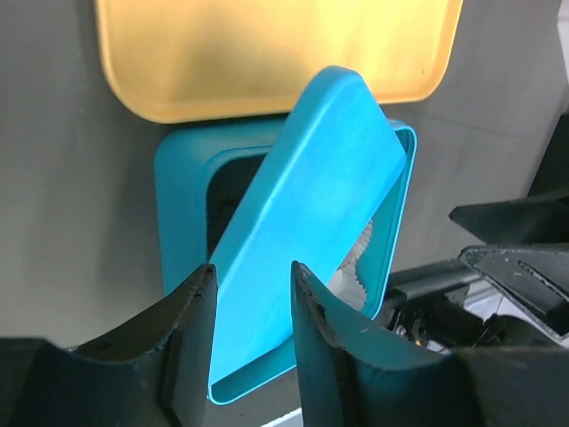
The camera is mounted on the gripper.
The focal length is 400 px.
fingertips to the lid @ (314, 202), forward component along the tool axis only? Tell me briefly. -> 6.1 cm more.
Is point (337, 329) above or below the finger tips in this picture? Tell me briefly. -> Point (337, 329) appears below the finger tips in the picture.
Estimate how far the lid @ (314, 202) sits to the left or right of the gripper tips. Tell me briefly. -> About 3.3 cm right.
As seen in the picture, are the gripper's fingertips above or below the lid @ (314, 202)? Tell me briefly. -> In the picture, the gripper's fingertips are below the lid @ (314, 202).
